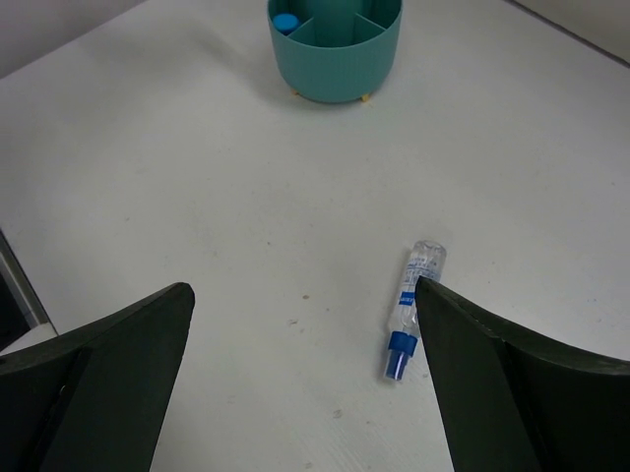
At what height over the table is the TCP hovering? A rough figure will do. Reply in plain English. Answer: The fingertips are 0.22 m off the table.
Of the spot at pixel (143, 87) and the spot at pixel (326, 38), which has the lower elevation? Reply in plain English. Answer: The one that's lower is the spot at pixel (143, 87).
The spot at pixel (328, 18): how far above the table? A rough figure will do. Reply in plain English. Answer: The spot at pixel (328, 18) is 0.10 m above the table.
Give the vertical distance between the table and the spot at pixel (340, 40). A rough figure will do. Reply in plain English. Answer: The spot at pixel (340, 40) is 0.07 m above the table.
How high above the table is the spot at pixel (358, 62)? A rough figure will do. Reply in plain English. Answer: Measured up from the table, the spot at pixel (358, 62) is at 0.07 m.
